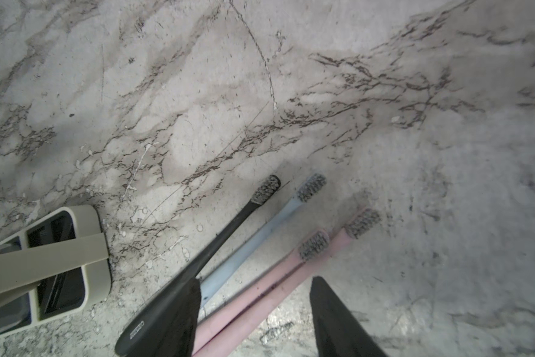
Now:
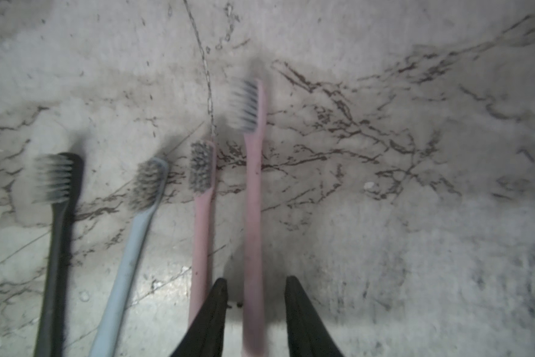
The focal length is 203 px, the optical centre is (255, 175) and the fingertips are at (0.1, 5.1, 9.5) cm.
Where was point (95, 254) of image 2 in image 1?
[206, 198]
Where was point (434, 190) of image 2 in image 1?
[456, 111]
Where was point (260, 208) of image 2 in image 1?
[312, 150]
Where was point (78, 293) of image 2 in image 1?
[196, 226]
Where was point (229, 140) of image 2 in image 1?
[286, 109]
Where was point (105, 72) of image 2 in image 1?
[211, 87]
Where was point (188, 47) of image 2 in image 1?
[256, 61]
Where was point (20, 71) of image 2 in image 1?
[169, 98]
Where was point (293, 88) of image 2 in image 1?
[325, 67]
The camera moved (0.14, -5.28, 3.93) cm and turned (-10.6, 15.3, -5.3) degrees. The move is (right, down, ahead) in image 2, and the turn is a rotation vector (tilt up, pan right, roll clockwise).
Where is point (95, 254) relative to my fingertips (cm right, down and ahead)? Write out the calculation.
Same point in image 1: (206, 198)
Lens distortion: small
Without the rotation = (206, 198) rotated by (10.6, -15.3, 5.3) degrees = (143, 153)
Disparity in y = 153 - 254 = -101 px
Pixels from centre = 153 - 175 = -22 px
Depth = (focal length * move down - pixels from centre * move ahead) / disparity = (203 * (-5.28) - (-22) * 3.93) / (-101) = (-1071.84 - (-86.46)) / (-101) = -985.38 / (-101) = 9.8 cm
Right of the camera ≈ -7.7 cm
Down from the camera ≈ 3.5 cm
Offset = (right, down, depth) - fingertips = (-7.7, 3.5, 9.8) - (0.1, 5.1, 9.5) = (-7.8, -1.6, 0.3) cm
Would the fingertips close on that exact spot? no
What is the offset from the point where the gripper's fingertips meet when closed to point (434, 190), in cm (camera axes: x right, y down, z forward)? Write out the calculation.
Same point in image 1: (456, 111)
Lens distortion: small
Without the rotation = (456, 111) rotated by (10.6, -15.3, 5.3) degrees = (383, 99)
Disparity in y = 99 - 190 = -91 px
Pixels from centre = 99 - 175 = -76 px
Depth = (focal length * move down - pixels from centre * move ahead) / disparity = (203 * (-5.28) - (-76) * 3.93) / (-91) = (-1071.84 - (-298.68)) / (-91) = -773.16 / (-91) = 8.5 cm
Right of the camera = (x - centre x) * depth / focal length = (434 - 255) * 8.5 / 203 = 7.5 cm
Down from the camera = (y - centre y) * depth / focal length = (190 - 175) * 8.5 / 203 = 0.6 cm
Offset = (right, down, depth) - fingertips = (7.5, 0.6, 8.5) - (0.1, 5.1, 9.5) = (7.4, -4.5, -1.0) cm
Would the fingertips close on that exact spot? no
